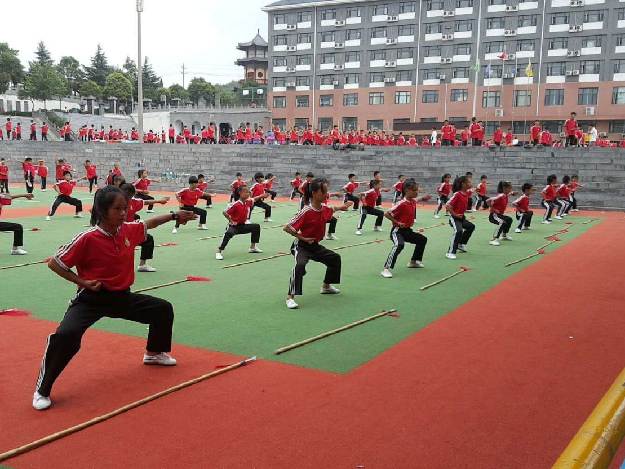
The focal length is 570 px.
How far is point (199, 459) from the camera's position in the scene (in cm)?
318

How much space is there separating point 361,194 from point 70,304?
10610 millimetres

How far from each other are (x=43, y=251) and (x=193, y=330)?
5.98 m

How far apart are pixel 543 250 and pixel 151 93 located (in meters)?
61.3

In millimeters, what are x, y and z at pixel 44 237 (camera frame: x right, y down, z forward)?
(-5677, 66, 12104)

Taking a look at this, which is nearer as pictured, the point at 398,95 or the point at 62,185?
the point at 62,185

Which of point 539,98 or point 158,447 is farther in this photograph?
point 539,98

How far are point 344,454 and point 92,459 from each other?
55.7 inches

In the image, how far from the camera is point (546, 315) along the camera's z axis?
6.33 meters

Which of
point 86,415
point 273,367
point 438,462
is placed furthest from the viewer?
point 273,367

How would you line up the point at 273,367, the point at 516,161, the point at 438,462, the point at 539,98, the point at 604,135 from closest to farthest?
the point at 438,462
the point at 273,367
the point at 516,161
the point at 604,135
the point at 539,98

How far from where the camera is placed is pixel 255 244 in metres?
10.7

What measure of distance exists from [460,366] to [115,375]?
9.15 feet

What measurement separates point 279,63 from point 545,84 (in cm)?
2302

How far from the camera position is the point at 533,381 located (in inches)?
172

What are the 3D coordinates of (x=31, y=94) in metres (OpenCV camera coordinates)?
(-25.44, -12.62, 51.64)

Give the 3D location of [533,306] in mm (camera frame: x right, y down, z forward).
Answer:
(2646, 858, 6733)

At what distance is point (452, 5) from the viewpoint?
4444 cm

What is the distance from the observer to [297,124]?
51930mm

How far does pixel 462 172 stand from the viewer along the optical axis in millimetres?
23399

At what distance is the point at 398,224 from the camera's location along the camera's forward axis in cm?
886

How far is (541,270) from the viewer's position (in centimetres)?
905

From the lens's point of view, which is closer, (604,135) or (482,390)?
(482,390)
